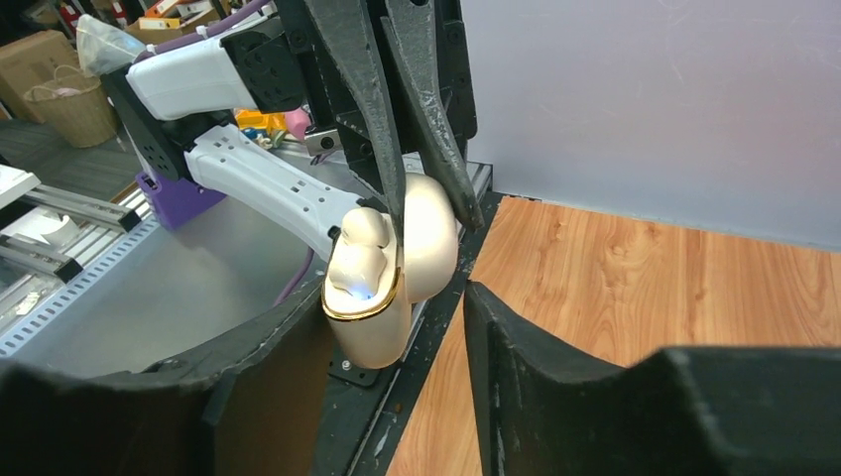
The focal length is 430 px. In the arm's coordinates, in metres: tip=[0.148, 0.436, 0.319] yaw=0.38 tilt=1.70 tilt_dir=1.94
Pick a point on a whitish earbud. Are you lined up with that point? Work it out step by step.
Whitish earbud: pixel (357, 265)
Where the gripper would land, going straight down: (399, 286)
Gap right in the picture ≈ -0.007 m
Gap up in the picture ≈ -0.019 m, ignoring height (the point only appears above the landing spot because of the viewpoint)
Picture right, in the arm's axes = (cos(yaw), sin(yaw)) = (cos(0.38), sin(0.38)) = (0.929, 0.371)
Picture up, in the arm's axes = (-sin(yaw), cos(yaw)) = (-0.371, 0.929)
Move = gap right * picture right + gap up * picture up = -0.007 * (0.929, 0.371) + (-0.019) * (-0.371, 0.929) = (0.001, -0.020) m
New position = tip + move = (0.148, 0.436) + (0.001, -0.020) = (0.149, 0.416) m
Length of the move = sqrt(0.001^2 + (-0.020)^2) = 0.02002 m
Lined up (within 0.02 m)? 0.02002 >= 0.02, so no
